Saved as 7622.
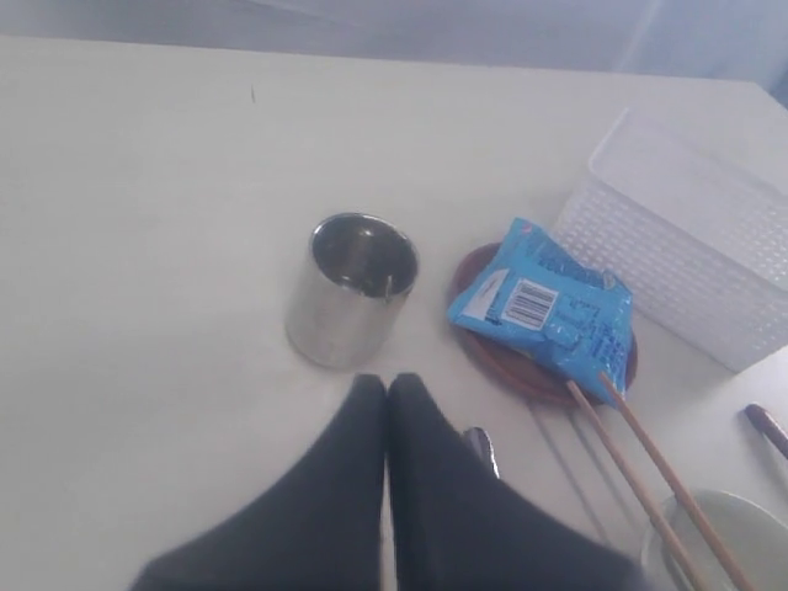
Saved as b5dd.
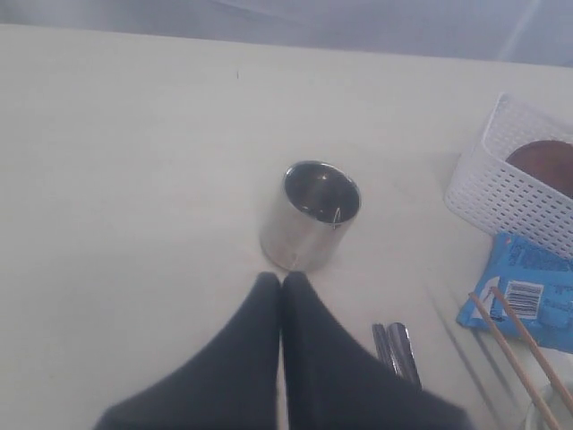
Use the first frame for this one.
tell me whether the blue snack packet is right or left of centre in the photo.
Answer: right
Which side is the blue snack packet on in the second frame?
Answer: right
